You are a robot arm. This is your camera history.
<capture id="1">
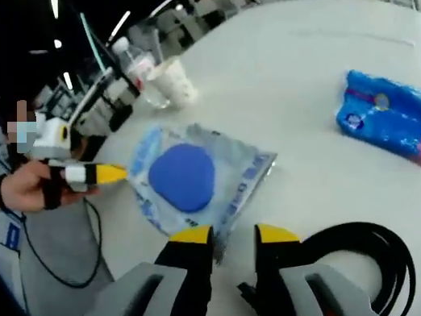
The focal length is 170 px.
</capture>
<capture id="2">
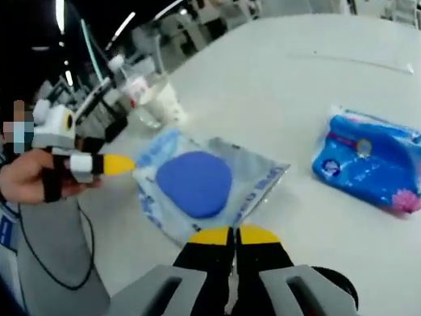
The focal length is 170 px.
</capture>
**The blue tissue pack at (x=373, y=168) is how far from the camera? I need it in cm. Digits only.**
10.7

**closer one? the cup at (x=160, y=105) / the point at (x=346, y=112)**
point at (x=346, y=112)

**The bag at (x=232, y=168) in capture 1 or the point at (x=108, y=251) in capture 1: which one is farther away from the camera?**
point at (x=108, y=251) in capture 1

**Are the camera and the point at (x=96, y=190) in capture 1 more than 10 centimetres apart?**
Yep.

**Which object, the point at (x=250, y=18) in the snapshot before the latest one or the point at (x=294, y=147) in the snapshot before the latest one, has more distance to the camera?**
point at (x=250, y=18) in the snapshot before the latest one

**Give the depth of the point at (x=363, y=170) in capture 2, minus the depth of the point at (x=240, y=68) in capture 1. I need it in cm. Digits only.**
-16.8

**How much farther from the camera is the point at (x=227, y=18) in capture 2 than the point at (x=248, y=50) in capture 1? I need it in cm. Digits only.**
188.3

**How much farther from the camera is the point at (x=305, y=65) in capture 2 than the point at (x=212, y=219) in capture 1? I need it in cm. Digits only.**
11.3

